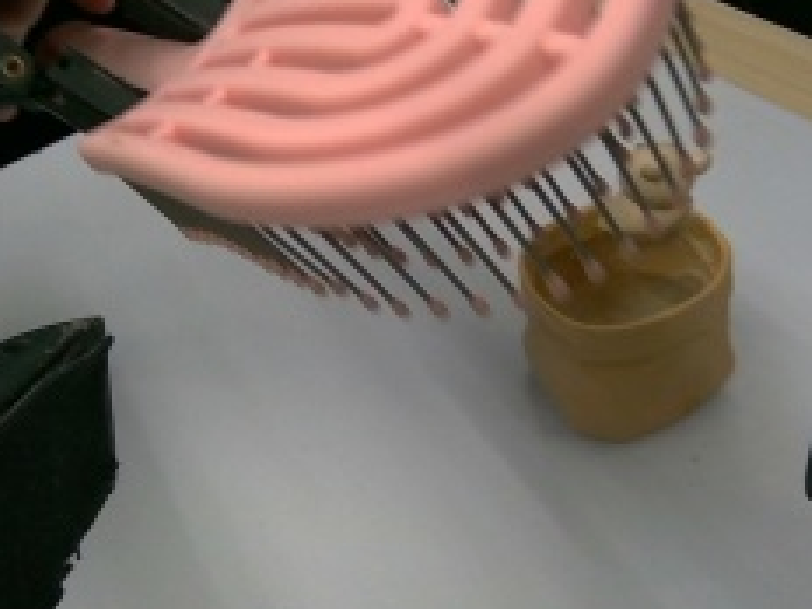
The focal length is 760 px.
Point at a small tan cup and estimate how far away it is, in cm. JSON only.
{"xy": [628, 334], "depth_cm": 26.2}
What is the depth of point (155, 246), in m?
0.462
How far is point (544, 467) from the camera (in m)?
0.316
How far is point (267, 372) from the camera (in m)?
0.380
